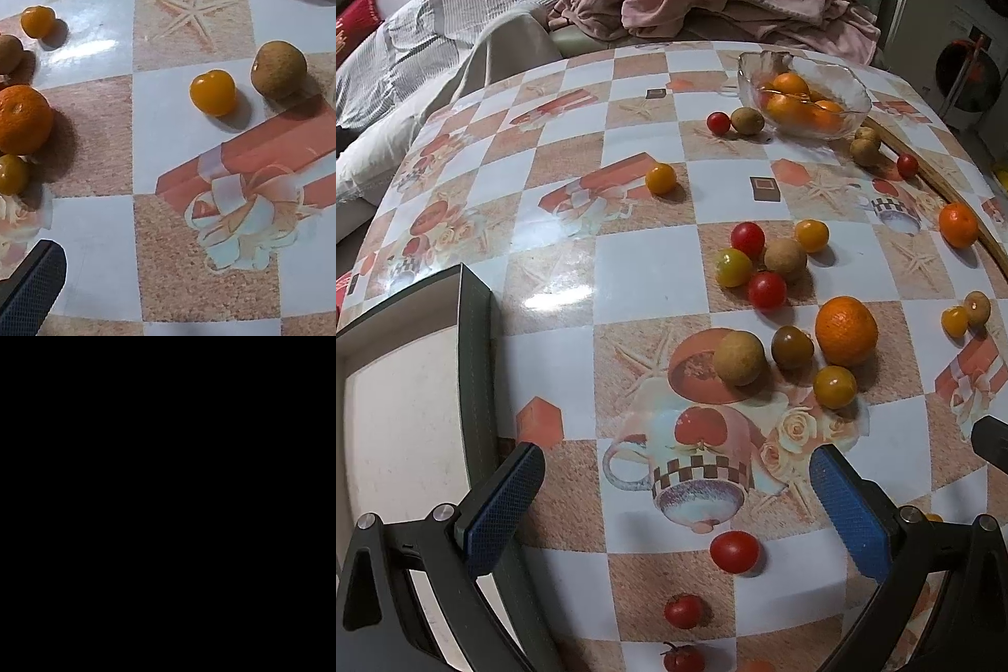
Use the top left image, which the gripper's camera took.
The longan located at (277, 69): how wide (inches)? 1.0 in
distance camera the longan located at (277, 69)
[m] 0.149 m
